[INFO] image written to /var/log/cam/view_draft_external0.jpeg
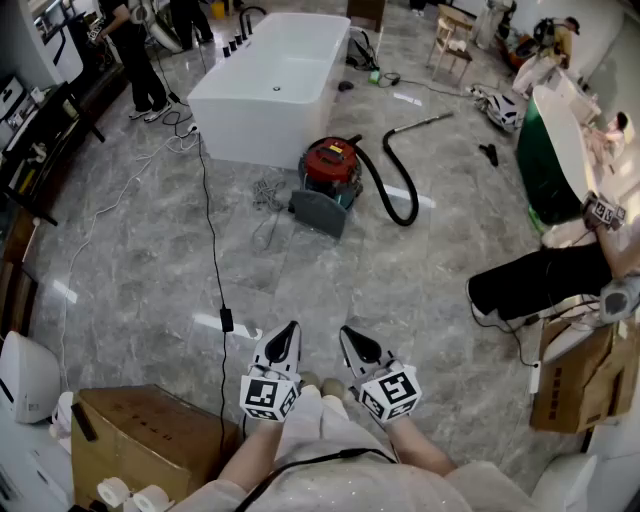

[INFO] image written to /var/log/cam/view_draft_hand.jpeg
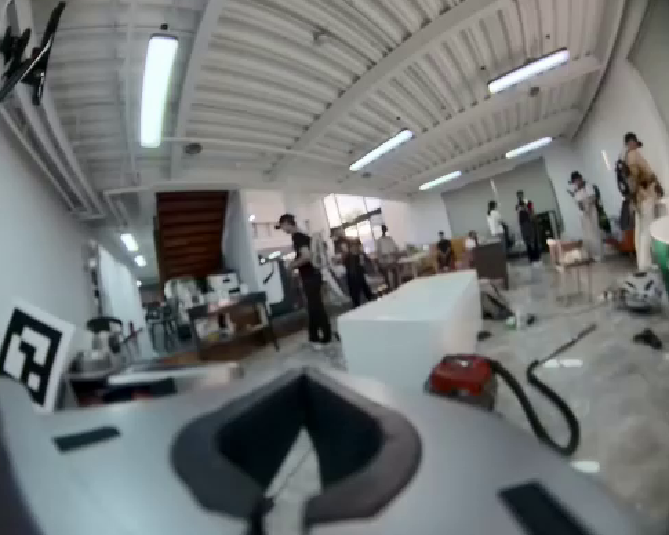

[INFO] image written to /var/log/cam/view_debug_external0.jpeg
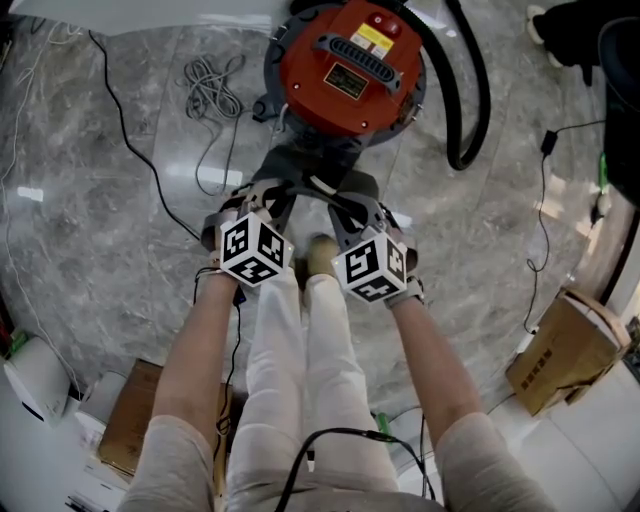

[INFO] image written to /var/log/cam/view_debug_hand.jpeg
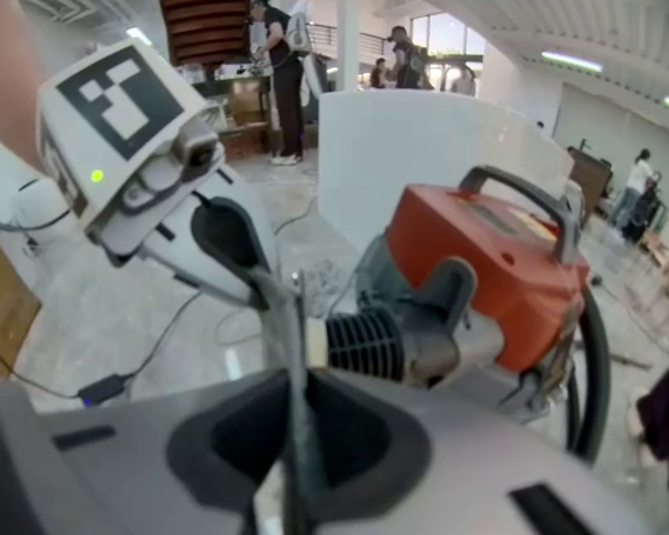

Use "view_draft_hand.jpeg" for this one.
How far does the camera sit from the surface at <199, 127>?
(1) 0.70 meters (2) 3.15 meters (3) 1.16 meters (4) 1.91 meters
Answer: 4
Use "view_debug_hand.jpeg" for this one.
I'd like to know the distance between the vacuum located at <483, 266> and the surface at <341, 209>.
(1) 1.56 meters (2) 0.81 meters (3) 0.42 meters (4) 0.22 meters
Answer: 2
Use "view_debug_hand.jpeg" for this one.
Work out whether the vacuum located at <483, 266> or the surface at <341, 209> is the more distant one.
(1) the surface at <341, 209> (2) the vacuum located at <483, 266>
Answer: 1
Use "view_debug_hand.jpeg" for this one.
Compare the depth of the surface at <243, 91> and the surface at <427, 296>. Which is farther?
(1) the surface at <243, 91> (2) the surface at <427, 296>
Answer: 1
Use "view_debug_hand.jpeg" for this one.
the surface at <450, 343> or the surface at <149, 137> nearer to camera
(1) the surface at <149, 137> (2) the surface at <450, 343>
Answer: 1
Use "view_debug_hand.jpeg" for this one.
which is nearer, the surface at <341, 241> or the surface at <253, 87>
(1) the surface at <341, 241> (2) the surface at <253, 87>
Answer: 1
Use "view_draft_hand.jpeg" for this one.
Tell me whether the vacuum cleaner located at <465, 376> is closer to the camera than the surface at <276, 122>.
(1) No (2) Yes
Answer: 2
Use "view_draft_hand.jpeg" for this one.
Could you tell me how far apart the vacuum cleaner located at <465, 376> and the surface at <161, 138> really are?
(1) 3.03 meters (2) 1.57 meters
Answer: 1
